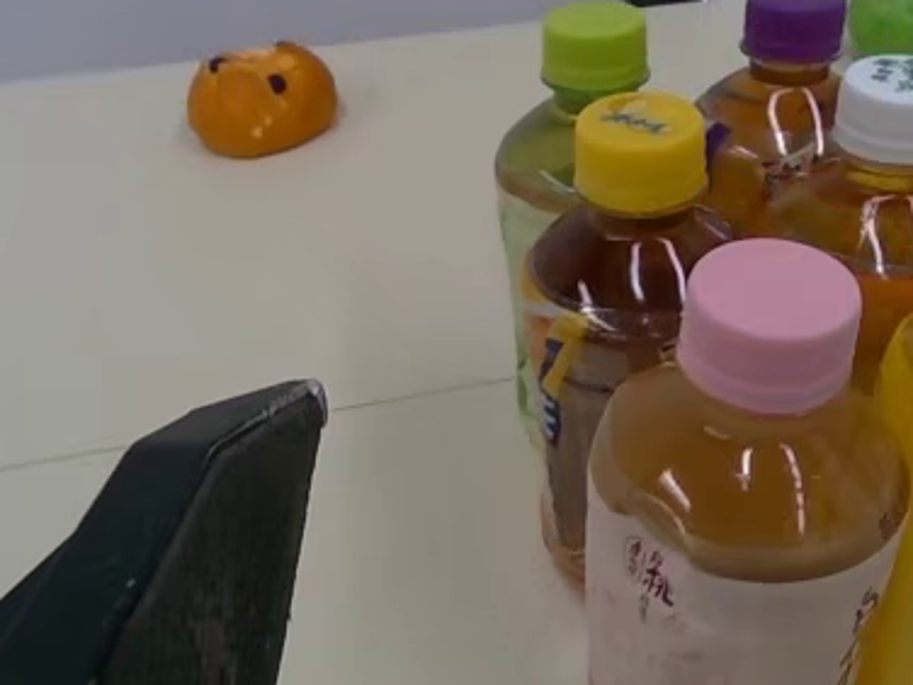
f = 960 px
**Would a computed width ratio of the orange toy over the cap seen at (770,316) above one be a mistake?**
no

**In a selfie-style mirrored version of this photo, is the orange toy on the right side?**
yes

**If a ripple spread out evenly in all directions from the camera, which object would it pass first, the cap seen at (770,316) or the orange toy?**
the cap

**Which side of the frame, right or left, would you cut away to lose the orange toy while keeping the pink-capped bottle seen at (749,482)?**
left

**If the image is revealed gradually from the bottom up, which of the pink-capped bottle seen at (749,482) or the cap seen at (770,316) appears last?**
the cap

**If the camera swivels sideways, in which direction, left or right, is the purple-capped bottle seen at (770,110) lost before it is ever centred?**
left

